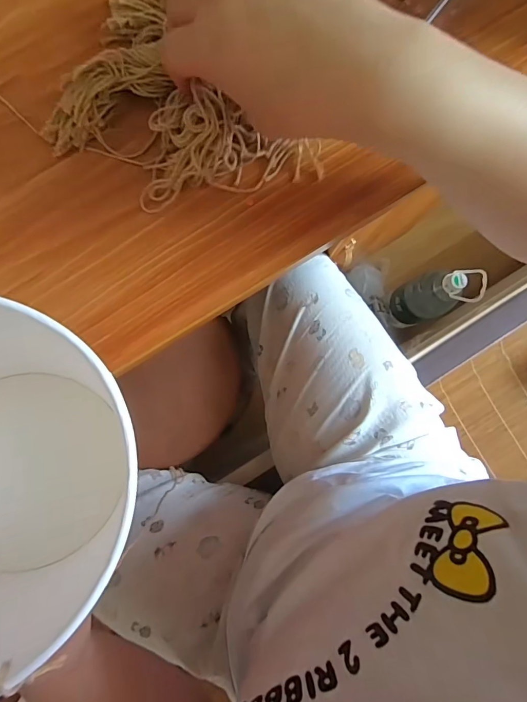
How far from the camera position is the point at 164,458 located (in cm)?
57.0

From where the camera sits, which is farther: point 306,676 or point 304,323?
point 304,323

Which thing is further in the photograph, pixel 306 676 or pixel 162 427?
pixel 162 427

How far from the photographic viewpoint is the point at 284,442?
0.547m

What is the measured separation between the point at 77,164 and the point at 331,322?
337 mm

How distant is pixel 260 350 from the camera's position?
585 millimetres

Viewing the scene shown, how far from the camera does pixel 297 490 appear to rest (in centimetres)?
45.2

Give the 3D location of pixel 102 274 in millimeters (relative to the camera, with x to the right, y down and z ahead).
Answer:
(-124, -59, 306)

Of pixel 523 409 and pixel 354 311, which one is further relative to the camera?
pixel 523 409

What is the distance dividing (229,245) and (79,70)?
0.158 meters

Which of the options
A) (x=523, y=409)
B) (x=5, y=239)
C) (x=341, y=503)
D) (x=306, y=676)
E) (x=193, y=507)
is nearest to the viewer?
(x=306, y=676)

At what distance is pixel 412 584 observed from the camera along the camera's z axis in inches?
10.82

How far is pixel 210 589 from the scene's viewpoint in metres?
0.480

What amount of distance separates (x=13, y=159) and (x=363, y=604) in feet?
1.392

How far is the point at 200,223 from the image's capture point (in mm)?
310

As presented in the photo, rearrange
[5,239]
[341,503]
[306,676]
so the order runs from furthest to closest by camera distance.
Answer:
1. [341,503]
2. [5,239]
3. [306,676]

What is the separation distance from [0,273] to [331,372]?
368 millimetres

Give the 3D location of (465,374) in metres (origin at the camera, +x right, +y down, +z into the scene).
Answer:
(0.331, 0.039, 0.656)

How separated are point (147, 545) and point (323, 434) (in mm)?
259

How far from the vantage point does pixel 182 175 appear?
285 millimetres

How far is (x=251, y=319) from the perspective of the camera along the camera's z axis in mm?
598

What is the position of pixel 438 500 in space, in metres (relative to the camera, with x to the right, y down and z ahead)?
(0.135, 0.115, 0.307)

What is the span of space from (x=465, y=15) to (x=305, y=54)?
0.222m
